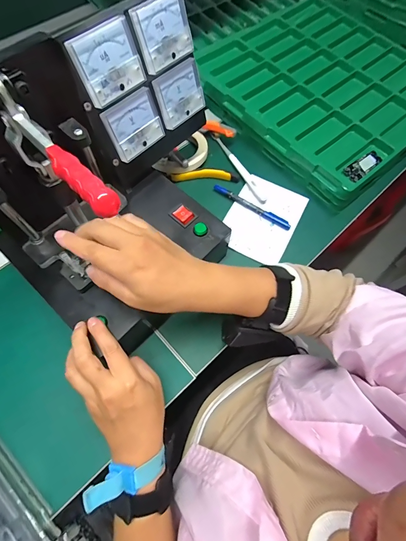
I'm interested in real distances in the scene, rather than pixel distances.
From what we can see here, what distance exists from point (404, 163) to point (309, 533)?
61.4 cm

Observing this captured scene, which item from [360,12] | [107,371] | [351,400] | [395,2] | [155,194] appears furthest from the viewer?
[360,12]

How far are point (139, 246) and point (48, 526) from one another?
0.975 ft

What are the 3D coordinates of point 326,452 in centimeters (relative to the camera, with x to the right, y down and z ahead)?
(9.7, 14.3, 22.7)

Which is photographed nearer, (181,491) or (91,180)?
(91,180)

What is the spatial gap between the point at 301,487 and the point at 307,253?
30.7 centimetres

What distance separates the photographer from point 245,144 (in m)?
0.533

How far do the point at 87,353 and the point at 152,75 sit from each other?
12.07 inches

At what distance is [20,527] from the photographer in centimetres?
27.1

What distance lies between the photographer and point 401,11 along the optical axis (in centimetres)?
63.1

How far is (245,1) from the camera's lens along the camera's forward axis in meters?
0.731

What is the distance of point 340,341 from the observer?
306 millimetres

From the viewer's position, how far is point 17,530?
26.8cm

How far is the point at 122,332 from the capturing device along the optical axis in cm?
31.2

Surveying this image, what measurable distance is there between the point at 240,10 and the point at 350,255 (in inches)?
58.02

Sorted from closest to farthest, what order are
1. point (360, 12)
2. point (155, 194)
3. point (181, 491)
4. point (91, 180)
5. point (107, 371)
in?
point (91, 180)
point (107, 371)
point (181, 491)
point (155, 194)
point (360, 12)

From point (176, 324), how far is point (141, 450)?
0.150 meters

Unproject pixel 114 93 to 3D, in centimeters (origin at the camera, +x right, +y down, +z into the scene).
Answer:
(-9.1, -18.0, 29.4)

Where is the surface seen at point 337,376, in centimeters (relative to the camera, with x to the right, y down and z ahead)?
(13.6, 10.7, 29.2)

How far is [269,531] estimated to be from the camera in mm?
202

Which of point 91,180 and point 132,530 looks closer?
point 91,180

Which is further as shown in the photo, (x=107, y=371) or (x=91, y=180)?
(x=107, y=371)

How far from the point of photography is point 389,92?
0.533 metres
